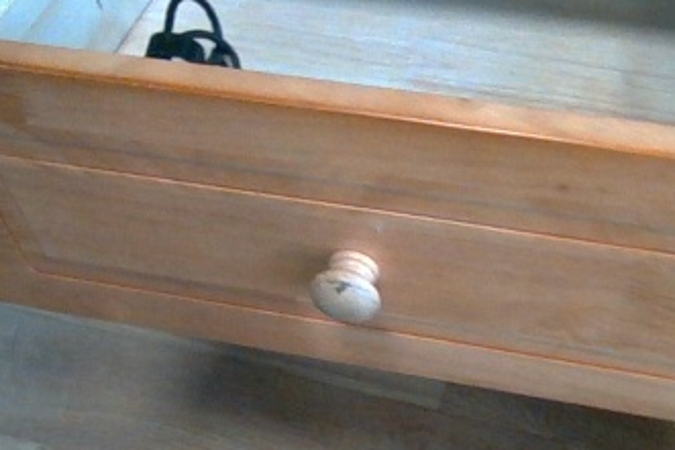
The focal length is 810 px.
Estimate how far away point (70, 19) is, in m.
0.382
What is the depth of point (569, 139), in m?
0.233
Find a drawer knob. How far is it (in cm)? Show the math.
Pixel: (347, 294)
Edges: (345, 251), (345, 320)
Apparent span = 320 - 251 = 69 px
Real span: about 2.5 cm
Depth = focal length * real span / apparent span = 810 * 2.5 / 69 = 29.3 cm
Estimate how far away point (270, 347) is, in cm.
35.6
